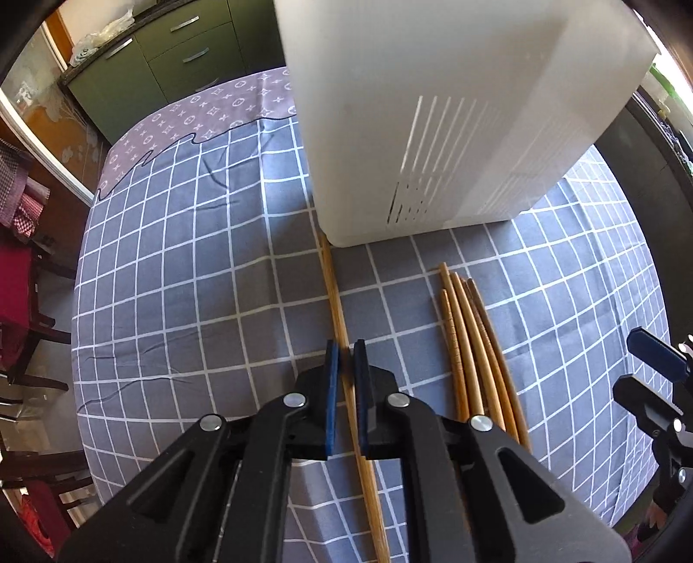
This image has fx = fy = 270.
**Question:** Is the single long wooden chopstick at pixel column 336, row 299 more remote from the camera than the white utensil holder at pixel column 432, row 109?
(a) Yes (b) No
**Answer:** (a) Yes

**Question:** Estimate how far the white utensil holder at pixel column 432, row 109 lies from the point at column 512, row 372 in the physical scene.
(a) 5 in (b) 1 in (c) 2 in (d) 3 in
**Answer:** (a) 5 in

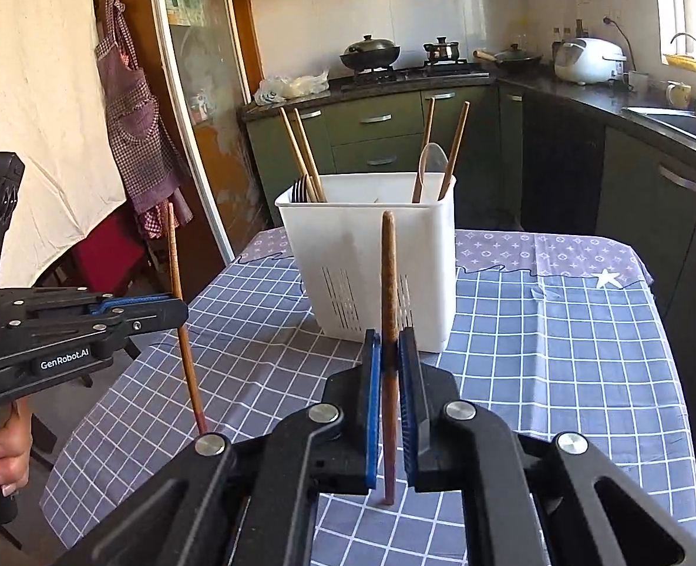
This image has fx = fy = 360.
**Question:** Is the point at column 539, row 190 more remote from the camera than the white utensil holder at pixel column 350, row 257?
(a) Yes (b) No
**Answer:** (a) Yes

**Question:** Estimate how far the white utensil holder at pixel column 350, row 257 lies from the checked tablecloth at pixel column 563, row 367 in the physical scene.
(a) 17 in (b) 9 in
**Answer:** (b) 9 in

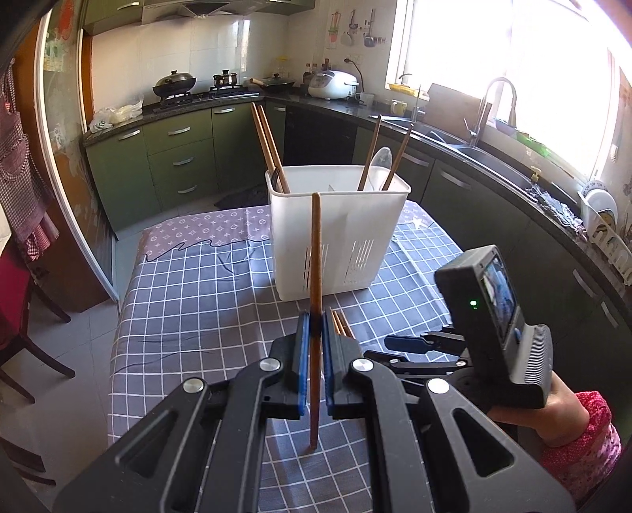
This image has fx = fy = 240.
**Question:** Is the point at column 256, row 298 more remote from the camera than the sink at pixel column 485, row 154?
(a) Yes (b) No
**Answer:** (b) No

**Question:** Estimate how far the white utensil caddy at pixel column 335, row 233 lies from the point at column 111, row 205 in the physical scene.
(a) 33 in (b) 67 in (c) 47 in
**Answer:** (b) 67 in

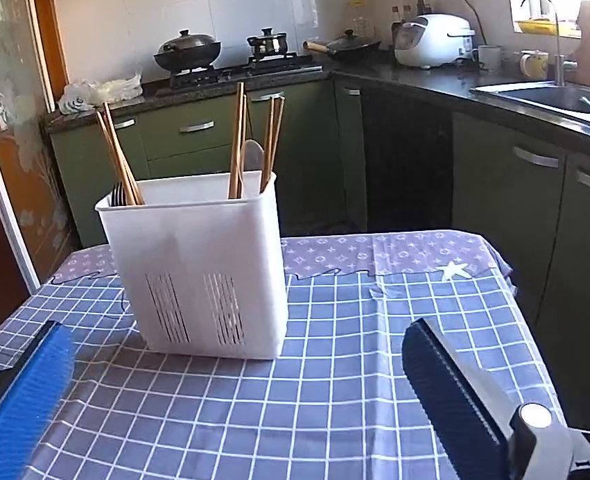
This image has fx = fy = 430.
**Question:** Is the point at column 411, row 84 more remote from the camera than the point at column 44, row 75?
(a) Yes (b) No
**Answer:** (b) No

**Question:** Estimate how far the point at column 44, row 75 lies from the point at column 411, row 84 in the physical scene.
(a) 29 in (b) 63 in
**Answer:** (b) 63 in

